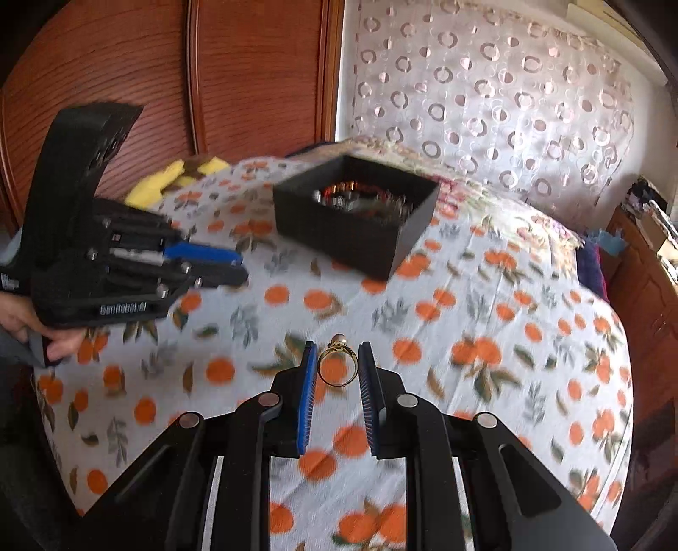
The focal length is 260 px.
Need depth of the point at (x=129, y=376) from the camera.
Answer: 5.6 inches
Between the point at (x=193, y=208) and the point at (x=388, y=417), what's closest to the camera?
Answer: The point at (x=388, y=417)
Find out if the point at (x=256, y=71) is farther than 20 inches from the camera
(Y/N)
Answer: Y
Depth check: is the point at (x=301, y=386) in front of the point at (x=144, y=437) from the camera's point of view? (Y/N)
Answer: Y
